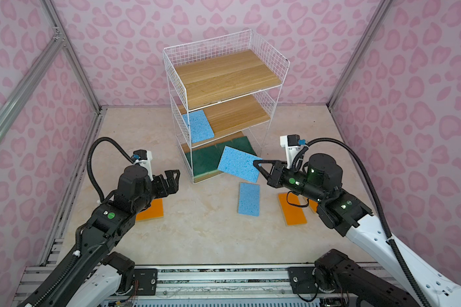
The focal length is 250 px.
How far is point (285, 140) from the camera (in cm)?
66.1
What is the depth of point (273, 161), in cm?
67.2
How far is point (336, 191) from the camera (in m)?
0.551
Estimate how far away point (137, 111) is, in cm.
122.7
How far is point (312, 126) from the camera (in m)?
1.145
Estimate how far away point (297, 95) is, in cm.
121.9
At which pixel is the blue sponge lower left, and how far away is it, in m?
(200, 128), 0.804 m
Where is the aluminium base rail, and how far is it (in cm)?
(273, 281), 76.0 cm
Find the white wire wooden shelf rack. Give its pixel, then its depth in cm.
(220, 88), 70.0 cm
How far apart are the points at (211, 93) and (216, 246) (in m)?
0.513
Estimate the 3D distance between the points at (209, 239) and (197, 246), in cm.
4.9
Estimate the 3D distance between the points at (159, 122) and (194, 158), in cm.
28.8
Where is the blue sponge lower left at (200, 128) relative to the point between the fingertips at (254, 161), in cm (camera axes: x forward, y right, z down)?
8.0, -16.0, -9.8
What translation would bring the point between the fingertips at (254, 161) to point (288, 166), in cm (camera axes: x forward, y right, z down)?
-8.5, 6.9, 0.0
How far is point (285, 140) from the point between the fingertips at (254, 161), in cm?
11.5
